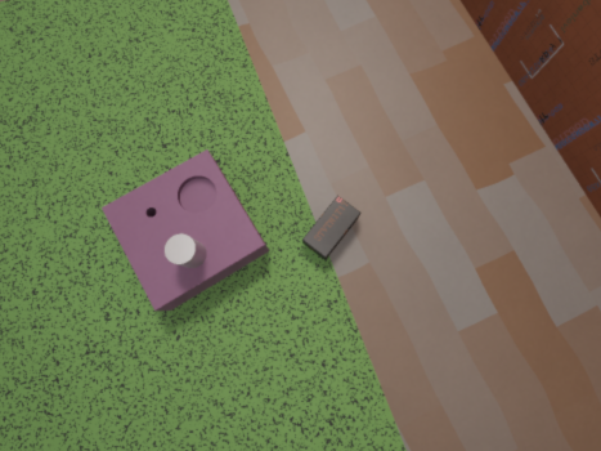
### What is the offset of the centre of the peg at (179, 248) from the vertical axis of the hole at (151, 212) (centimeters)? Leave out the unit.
5

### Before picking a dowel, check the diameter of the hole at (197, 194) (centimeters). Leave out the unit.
4

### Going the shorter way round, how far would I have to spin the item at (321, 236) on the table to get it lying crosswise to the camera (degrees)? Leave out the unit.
51

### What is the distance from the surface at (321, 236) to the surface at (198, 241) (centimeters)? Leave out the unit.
11

